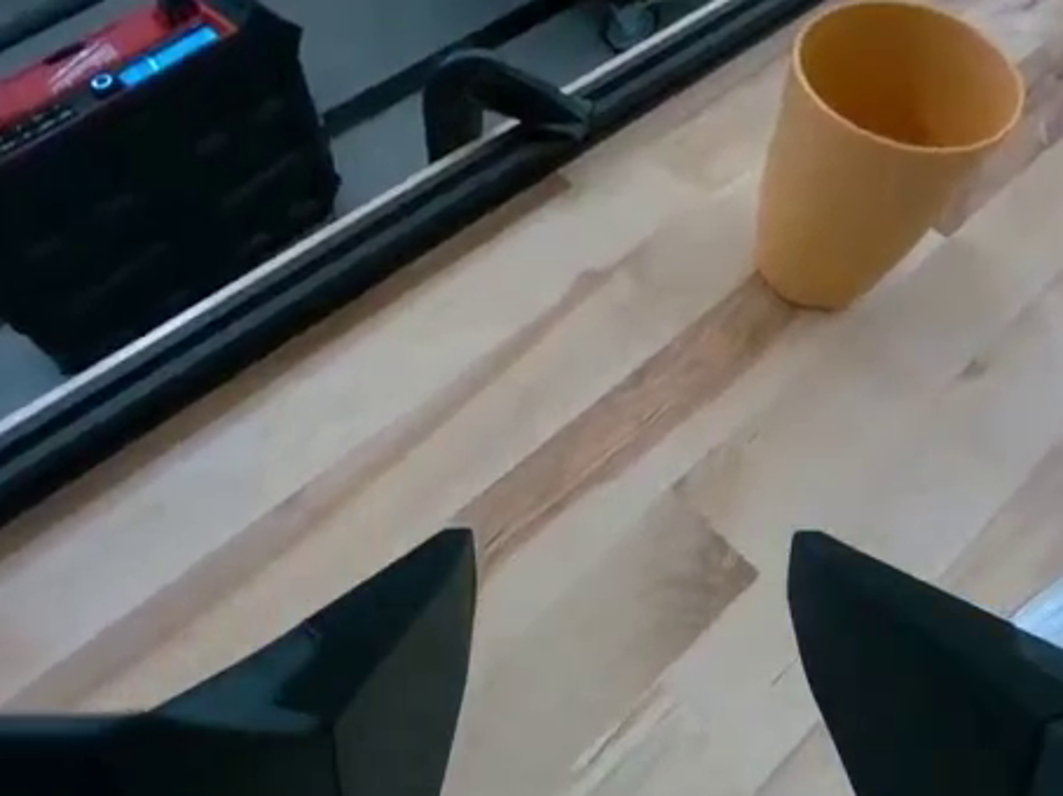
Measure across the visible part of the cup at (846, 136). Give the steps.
True size ≈ 7.0 cm
Endpoints: (787, 87), (939, 212)
Size in pixels = √((939 - 787)² + (212 - 87)²) = 197 px
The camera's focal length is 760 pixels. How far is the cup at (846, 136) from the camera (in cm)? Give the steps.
Depth = focal length × true size / size in pixels = 760 × 7.0 / 197 = 27.0 cm
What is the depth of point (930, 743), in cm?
7.2
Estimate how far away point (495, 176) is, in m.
0.34
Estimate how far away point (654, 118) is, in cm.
38.5
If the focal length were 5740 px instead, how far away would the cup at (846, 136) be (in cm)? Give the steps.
Depth = focal length × true size / size in pixels = 5740 × 7.0 / 197 = 204.0 cm
